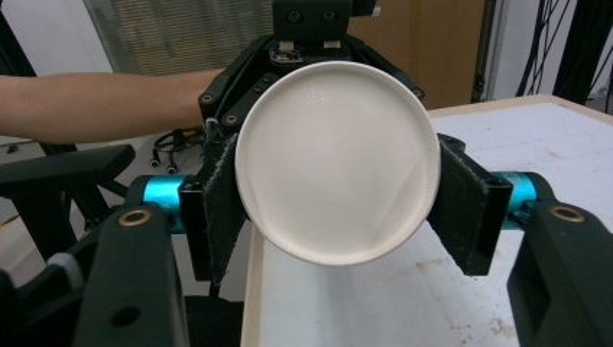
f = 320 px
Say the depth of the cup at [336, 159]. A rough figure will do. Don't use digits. nine centimetres
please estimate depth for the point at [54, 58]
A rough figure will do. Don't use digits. two hundred eight centimetres
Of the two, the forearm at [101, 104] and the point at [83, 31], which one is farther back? the point at [83, 31]
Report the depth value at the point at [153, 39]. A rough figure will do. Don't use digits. two hundred twenty-five centimetres
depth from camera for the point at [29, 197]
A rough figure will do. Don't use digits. forty-four centimetres
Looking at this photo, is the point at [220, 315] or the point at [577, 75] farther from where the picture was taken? the point at [577, 75]
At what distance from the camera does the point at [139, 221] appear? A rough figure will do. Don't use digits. seven centimetres
